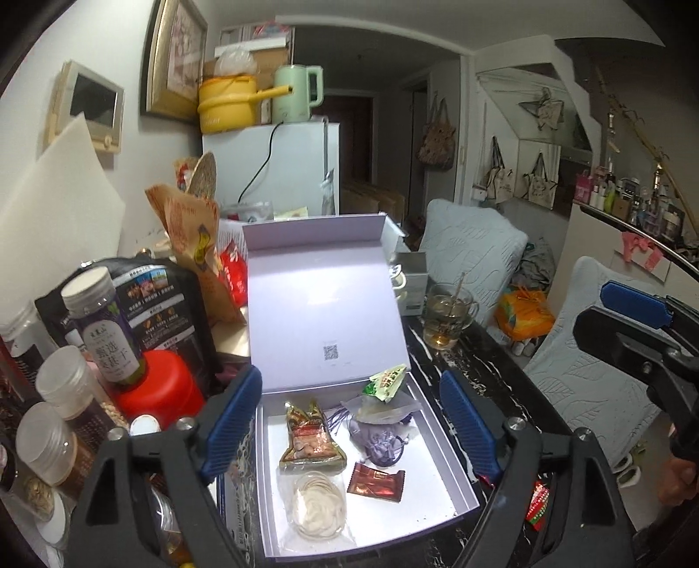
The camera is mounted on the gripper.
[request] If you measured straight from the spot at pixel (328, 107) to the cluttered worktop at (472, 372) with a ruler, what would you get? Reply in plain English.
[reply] The spot at pixel (328, 107) and the cluttered worktop at (472, 372) are 382.6 cm apart.
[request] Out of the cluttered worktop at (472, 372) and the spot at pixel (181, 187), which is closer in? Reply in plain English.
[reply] In this photo, of the cluttered worktop at (472, 372) and the spot at pixel (181, 187), the one closer to the camera is the cluttered worktop at (472, 372).
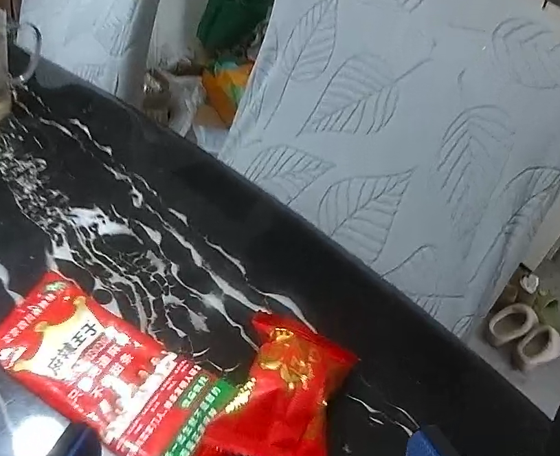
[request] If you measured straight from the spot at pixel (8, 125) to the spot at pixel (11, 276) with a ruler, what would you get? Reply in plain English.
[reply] The spot at pixel (8, 125) and the spot at pixel (11, 276) are 20.6 cm apart.
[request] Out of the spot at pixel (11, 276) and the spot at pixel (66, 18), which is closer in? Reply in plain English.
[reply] In this photo, of the spot at pixel (11, 276) and the spot at pixel (66, 18), the one closer to the camera is the spot at pixel (11, 276).
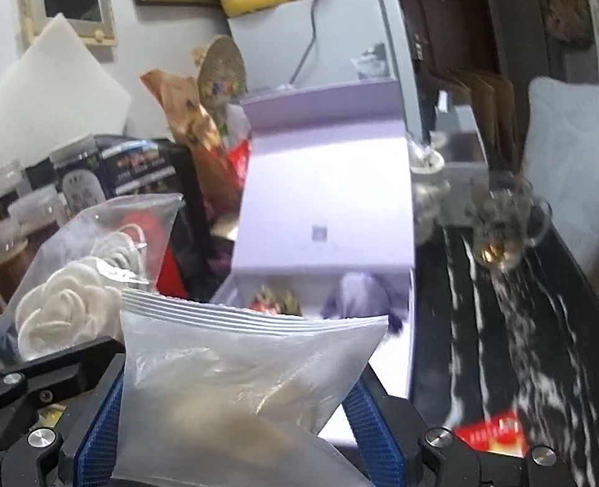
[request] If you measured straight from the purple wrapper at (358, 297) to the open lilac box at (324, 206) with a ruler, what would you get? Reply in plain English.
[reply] The purple wrapper at (358, 297) and the open lilac box at (324, 206) are 13.4 cm apart.
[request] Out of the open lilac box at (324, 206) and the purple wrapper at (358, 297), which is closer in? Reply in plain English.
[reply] In this photo, of the open lilac box at (324, 206) and the purple wrapper at (358, 297), the one closer to the camera is the purple wrapper.
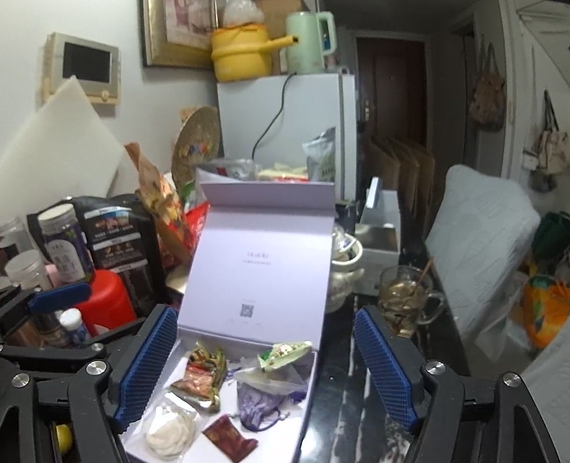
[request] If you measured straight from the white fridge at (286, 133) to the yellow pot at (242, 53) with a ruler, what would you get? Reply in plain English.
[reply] The white fridge at (286, 133) and the yellow pot at (242, 53) are 33.3 cm apart.
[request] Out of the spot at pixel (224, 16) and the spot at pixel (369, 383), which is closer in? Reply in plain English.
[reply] In this photo, of the spot at pixel (224, 16) and the spot at pixel (369, 383), the one closer to the camera is the spot at pixel (369, 383).
